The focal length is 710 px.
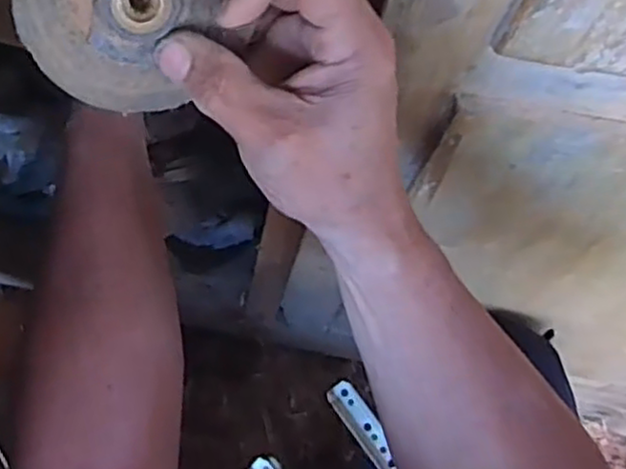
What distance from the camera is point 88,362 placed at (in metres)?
0.342

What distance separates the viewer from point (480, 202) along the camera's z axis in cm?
49.2

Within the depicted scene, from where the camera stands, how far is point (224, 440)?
2.794 ft

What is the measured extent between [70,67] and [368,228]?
0.138 meters

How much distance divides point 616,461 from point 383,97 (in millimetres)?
863

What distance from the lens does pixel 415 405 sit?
368mm

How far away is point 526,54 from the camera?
13.63 inches

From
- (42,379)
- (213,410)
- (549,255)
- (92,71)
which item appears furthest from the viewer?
(213,410)

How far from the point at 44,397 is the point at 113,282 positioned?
63 millimetres

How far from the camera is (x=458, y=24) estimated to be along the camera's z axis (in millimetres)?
343

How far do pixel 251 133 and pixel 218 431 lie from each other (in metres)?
0.651

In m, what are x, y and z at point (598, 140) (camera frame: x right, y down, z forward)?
(0.153, -0.053, 0.411)

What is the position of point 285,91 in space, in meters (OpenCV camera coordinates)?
(-0.011, -0.055, 0.268)

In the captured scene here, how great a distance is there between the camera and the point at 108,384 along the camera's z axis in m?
0.344

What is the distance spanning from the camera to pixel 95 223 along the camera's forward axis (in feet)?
1.193

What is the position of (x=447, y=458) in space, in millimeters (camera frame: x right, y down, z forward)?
(64, 109, 378)

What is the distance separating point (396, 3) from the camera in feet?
1.091

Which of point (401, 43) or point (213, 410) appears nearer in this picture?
point (401, 43)

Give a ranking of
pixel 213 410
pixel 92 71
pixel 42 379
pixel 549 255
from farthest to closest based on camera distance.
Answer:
pixel 213 410, pixel 549 255, pixel 42 379, pixel 92 71

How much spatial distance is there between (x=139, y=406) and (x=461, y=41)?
0.238 m

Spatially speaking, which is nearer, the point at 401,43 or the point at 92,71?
the point at 92,71
